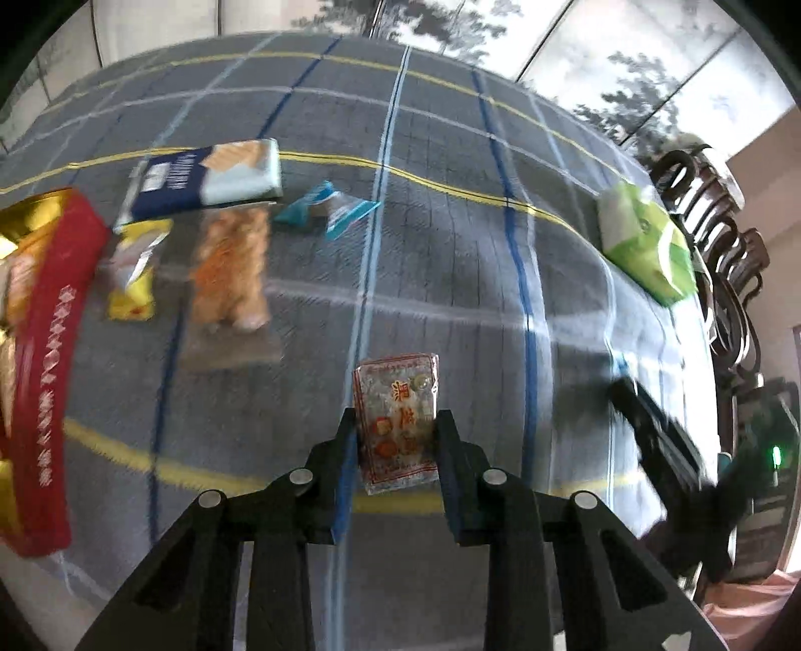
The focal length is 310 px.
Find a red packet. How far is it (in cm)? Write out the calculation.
Location: (393, 389)
Edge pixels: (359, 426), (433, 421)
Size in pixels = √((433 − 359)² + (426 − 421)²) = 74 px
Actual size ≈ 2.7 cm
Distance = focal length × actual size ÷ size in pixels = 310 × 2.7 ÷ 74 = 11.3 cm
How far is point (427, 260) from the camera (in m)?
0.193
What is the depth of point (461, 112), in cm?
26.9
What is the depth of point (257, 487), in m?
0.130
